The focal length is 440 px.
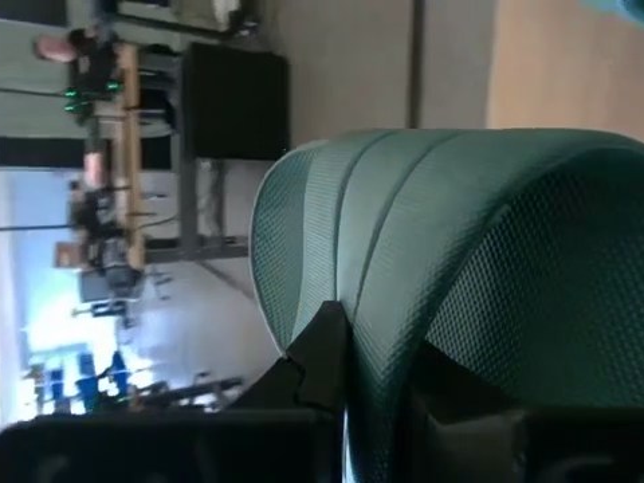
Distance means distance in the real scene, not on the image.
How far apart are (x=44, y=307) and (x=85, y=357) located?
0.60 meters

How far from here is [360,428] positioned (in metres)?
0.08

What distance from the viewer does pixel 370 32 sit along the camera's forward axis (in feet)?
5.58

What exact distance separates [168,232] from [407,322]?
3.13m

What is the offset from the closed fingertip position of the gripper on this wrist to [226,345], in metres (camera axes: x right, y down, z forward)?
(-0.788, 0.824, 3.388)

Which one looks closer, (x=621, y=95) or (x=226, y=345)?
(x=621, y=95)

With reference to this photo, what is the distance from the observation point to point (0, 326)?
12.061ft

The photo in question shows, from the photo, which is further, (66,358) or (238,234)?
(66,358)

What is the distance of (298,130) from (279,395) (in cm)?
230.4

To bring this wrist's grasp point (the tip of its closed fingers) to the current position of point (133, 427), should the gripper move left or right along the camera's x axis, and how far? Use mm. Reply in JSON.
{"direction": "left", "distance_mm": 22}

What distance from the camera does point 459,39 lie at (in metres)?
1.34

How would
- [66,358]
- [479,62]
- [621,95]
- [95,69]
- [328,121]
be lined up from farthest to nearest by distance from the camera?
[66,358] > [95,69] > [328,121] > [479,62] > [621,95]

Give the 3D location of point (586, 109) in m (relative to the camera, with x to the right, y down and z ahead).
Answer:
(0.192, -0.096, 0.318)

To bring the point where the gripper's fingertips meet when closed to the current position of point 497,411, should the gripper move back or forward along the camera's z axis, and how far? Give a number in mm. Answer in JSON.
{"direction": "back", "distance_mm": 52}

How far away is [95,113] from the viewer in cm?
272.1

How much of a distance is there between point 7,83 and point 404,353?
13.655ft

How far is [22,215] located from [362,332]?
167.88 inches

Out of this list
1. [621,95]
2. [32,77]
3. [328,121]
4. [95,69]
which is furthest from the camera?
[32,77]

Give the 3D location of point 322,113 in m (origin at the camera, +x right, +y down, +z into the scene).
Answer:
(0.001, -0.604, 2.055)

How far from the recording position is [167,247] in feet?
9.62

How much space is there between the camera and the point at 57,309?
150.42 inches

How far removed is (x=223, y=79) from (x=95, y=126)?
107.9cm

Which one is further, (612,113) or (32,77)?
(32,77)

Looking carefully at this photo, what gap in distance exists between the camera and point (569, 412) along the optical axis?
36 millimetres

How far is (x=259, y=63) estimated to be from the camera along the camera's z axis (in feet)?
7.44

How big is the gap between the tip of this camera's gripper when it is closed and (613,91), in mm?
299

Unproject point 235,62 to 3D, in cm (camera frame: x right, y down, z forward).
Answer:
(-44.8, -92.4, 223.3)
